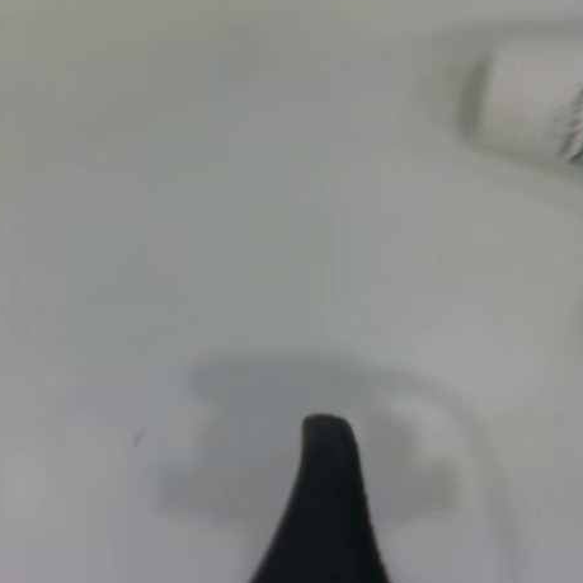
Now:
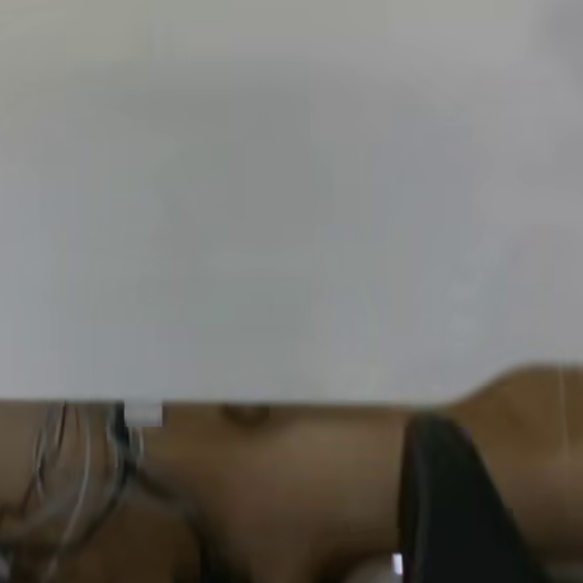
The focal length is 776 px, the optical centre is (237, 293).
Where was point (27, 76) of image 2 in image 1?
[24, 496]
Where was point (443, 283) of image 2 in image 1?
out of view
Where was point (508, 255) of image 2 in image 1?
out of view
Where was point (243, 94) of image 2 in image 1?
[251, 469]
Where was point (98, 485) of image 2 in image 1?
out of view
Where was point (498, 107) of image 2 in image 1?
[533, 430]
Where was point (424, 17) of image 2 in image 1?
[426, 341]
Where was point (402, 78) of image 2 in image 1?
[418, 416]
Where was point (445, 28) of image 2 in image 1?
[452, 350]
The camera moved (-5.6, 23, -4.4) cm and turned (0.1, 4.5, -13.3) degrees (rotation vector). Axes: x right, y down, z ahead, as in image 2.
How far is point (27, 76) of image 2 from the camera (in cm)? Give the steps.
In image 1: (24, 496)
Lens distortion: small
Without the rotation = (24, 496) rotated by (-0.1, -4.5, 13.3) degrees = (-86, 440)
Shift in y = 440 − 76 = 364 px
Pixels from centre = 440 − 293 = 147 px
Depth = (focal length × move down − pixels from centre × move ahead) ÷ shift = (776 × 23 − 147 × (-4.4)) ÷ 364 = (17848 − (-646.8)) ÷ 364 = 18494.8 ÷ 364 = 50.8 cm
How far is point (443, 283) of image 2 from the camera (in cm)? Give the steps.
In image 1: out of view, so can't triangulate
Depth ≈ 48.3 cm
